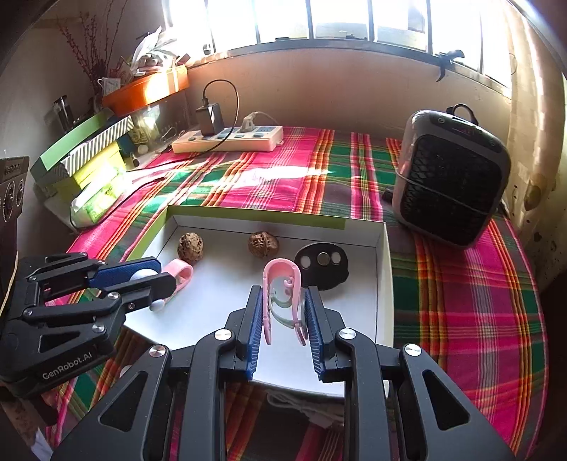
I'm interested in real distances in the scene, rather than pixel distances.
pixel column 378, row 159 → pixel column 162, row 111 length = 557 mm
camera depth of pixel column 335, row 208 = 254 mm
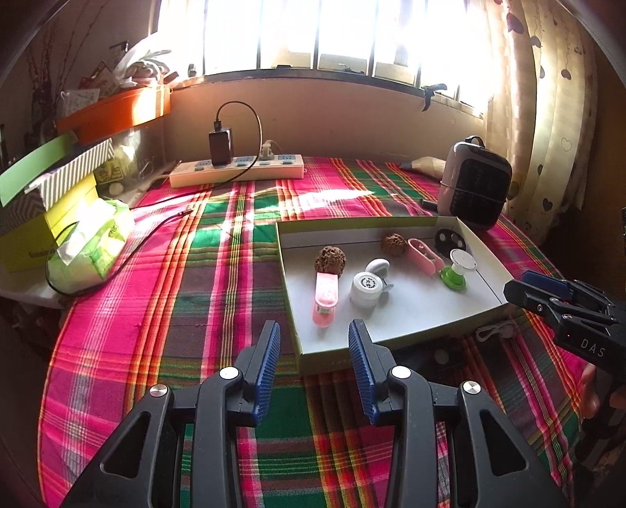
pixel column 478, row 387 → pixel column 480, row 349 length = 153 mm
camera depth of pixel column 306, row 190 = 379 mm
